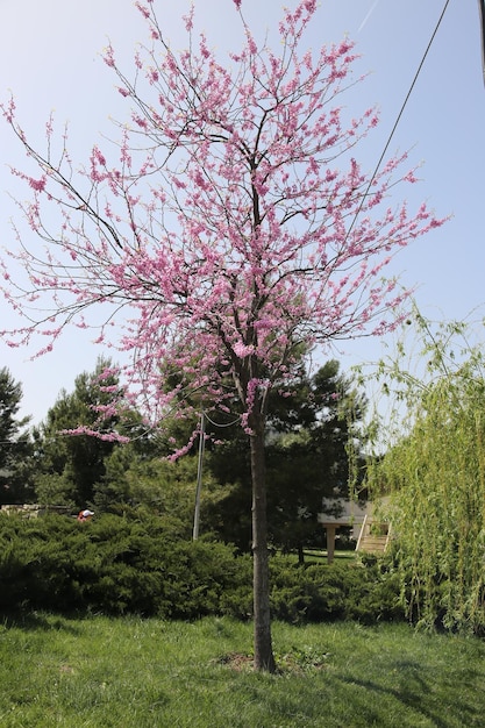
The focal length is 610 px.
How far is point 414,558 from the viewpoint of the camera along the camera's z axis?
5.28m

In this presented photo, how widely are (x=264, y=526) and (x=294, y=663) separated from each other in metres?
1.34

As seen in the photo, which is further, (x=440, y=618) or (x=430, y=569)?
(x=440, y=618)

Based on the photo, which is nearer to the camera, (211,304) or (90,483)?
(211,304)

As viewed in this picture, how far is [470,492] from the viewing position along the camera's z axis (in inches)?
192

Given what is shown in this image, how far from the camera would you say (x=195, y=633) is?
20.3 ft

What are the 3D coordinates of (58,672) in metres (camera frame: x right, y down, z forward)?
(-1.33, 2.23, 4.41)

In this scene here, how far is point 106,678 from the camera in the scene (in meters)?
4.39

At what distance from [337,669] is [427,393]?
2.63 meters

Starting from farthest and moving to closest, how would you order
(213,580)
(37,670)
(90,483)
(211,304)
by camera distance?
(90,483) > (213,580) > (211,304) > (37,670)

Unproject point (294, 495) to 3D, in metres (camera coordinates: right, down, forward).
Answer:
(1.74, 4.38, 20.25)

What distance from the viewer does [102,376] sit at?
652 cm

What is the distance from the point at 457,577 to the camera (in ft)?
16.4

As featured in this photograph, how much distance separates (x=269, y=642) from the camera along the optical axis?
5.33 m

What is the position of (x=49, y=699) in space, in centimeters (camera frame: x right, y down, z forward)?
(-121, 210, 382)

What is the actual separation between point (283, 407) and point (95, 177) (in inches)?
615

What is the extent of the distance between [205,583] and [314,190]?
15.5ft

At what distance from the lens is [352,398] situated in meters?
6.53

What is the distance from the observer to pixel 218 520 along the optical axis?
1936 cm

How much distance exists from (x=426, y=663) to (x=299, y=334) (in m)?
3.55

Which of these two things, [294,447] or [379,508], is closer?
[379,508]

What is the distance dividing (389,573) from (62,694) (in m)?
4.91

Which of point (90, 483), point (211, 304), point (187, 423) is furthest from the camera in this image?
point (90, 483)
